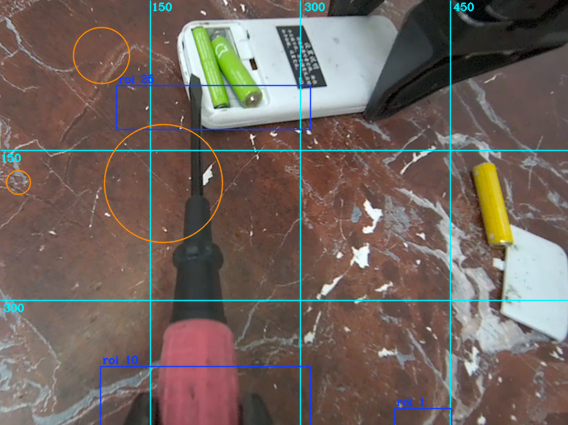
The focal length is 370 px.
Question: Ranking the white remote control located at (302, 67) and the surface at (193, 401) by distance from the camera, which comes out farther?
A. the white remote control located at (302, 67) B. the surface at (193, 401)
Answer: A. the white remote control located at (302, 67)

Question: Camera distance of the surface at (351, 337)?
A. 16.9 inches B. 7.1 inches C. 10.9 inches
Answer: B. 7.1 inches

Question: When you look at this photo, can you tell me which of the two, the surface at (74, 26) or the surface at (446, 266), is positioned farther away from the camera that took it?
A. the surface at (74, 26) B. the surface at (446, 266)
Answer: B. the surface at (446, 266)

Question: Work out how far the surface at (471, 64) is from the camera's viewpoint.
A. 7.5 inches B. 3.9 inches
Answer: A. 7.5 inches

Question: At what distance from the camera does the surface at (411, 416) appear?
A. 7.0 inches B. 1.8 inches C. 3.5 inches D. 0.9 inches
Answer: A. 7.0 inches

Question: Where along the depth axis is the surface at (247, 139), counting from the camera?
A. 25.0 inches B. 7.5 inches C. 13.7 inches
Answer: B. 7.5 inches

